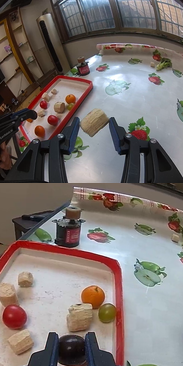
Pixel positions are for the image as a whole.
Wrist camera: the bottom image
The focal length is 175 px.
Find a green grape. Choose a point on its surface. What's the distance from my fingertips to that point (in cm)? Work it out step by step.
Where the fingertips would meet: pixel (70, 337), depth ≈ 13.1 cm
Green grape: pixel (107, 313), depth ≈ 23.8 cm
Ahead = object depth − fingertip depth = 23.8 − 13.1 = 10.7 cm
Right of the fingertips ≈ 5.1 cm
Down from the fingertips ≈ -0.6 cm
Total distance = √(ahead² + right² + down²) = √(10.7² + 5.1² + (-0.6)²) = 11.9 cm
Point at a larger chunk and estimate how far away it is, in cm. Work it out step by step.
Location: (79, 316)
Edges: (78, 304), (81, 330)
Span in pixels = √((81 − 78)² + (330 − 304)²) = 26 px
True span ≈ 3.4 cm
Distance from the camera = focal length × true span ÷ span in pixels = 175 × 3.4 ÷ 26 = 22.9 cm
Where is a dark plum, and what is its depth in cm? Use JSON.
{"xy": [72, 350], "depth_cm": 11.8}
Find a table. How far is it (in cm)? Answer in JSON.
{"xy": [178, 288], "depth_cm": 31.9}
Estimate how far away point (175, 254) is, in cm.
42.1
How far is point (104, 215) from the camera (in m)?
0.572
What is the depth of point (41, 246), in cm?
32.2
